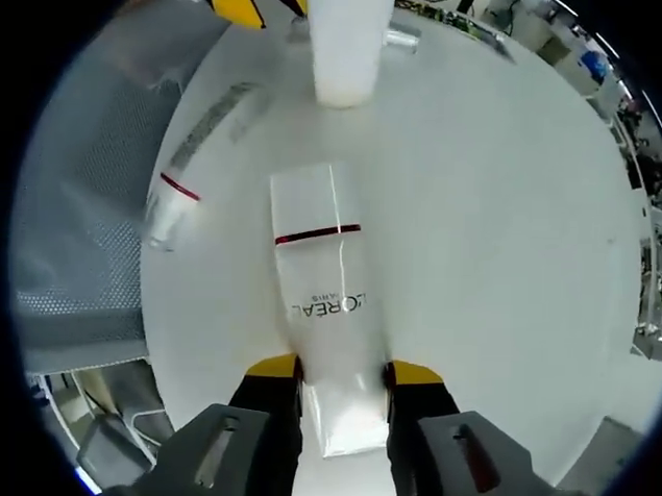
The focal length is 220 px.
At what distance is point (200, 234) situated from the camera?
0.12m

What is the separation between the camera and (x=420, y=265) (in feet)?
0.40

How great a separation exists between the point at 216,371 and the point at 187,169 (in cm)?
12.8

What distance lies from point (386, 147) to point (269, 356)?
150mm

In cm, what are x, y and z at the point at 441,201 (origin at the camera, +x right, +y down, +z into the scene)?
(7.0, -3.0, 12.5)

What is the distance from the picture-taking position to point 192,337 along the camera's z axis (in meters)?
0.12

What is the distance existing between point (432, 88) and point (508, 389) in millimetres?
268

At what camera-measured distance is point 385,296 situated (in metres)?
0.12

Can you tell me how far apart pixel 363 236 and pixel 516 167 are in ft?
0.50

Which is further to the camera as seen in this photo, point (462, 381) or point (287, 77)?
point (287, 77)

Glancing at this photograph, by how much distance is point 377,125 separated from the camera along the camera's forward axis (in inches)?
5.13

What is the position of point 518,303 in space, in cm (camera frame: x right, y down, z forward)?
(14.3, 4.1, 11.9)

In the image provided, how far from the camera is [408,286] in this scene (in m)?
0.12

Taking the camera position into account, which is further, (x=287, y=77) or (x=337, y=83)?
(x=287, y=77)

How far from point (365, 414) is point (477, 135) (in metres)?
0.20

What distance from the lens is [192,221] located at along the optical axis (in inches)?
4.95

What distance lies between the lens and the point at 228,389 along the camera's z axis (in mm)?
116

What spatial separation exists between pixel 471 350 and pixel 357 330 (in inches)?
3.58

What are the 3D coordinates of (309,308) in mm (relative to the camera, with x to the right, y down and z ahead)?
(-10, 29, 101)

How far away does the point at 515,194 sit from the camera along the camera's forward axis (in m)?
0.13

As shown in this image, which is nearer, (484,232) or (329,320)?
(329,320)
